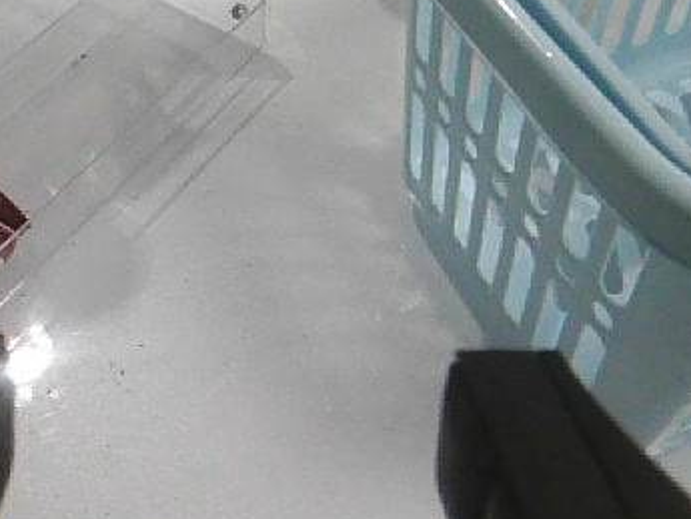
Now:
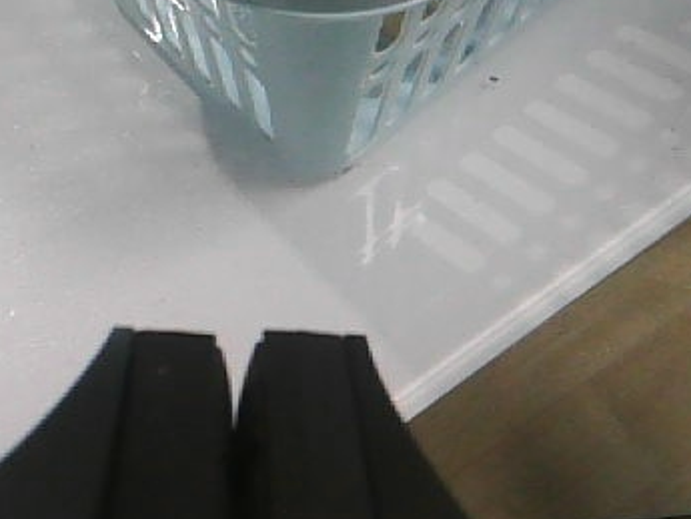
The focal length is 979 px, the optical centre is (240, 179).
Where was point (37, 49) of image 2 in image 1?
[329, 240]
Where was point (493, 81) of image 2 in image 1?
out of view
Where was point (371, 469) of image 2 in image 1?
on the gripper
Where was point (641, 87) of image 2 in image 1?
out of view
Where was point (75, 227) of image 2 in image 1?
[333, 434]
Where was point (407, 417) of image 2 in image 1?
out of view
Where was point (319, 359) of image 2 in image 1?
on the gripper
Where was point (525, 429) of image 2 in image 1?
out of view
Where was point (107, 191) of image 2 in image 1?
[374, 405]
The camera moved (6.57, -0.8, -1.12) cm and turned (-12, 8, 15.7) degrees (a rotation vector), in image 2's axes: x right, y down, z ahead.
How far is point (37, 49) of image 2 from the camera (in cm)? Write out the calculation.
In image 1: (329, 240)
Lens distortion: small
Without the rotation = (329, 240) rotated by (12, -8, -15.7) degrees = (178, 28)
Parallax in x = 178 - 37 = 141 px
Pixels from centre = 178 - 240 = -62 px
Depth = (focal length * move right - pixels from centre * move ahead) / parallax = (979 * 6.57 - (-62) * (-1.12)) / 141 = (6432.03 - 69.44) / 141 = 6362.59 / 141 = 45.1 cm
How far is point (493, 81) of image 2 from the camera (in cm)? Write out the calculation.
In image 1: out of view, so can't triangulate
Depth by eye ~ 42.8 cm
